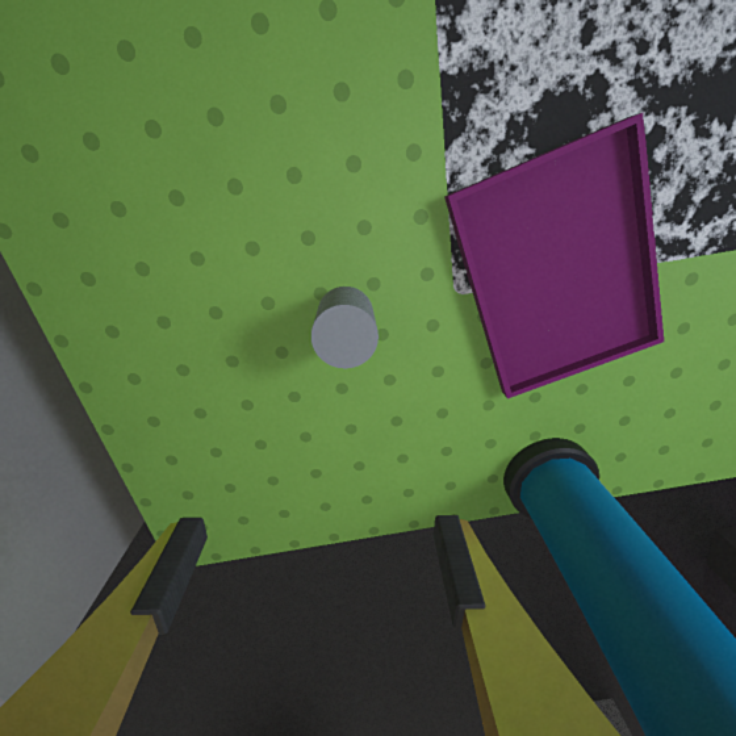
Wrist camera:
**Question:** how far away is the point at (40, 657) from the camera in this shot
I need it in centimetres.
**Answer:** The point at (40, 657) sits 35.8 cm from the camera.

**Question:** how much further is the point at (548, 565) than the tray near (564, 258) from the cam
I need it in centimetres.
**Answer:** Seen from the camera, the point at (548, 565) lies further off than the tray near (564, 258) by about 108.6 cm.

**Question:** Please report the distance between the lens and the point at (29, 312). I need it in centimetres.
**Answer:** Looking through the camera, the point at (29, 312) is about 41.1 cm away.

**Question:** Depth ordering question: the cylinder near (345, 327) in front of the point at (263, 680) relative to the camera?
**Answer:** yes

**Question:** How far is the point at (711, 187) from where the picture was taken (centimetres)?
**Answer:** From the viewpoint of this photo, the point at (711, 187) is 29.9 cm away.

**Question:** What is the Euclidean distance between the tray near (564, 258) and the point at (723, 456) (centimetres)?
**Answer:** Taking depth into account, the tray near (564, 258) and the point at (723, 456) are 29.3 cm apart.

**Question:** How much deeper does the point at (723, 456) sit in the image than the point at (698, 79) (centimetres)?
**Answer:** Compared with the point at (698, 79), the point at (723, 456) is farther from the lens by 13.4 cm.

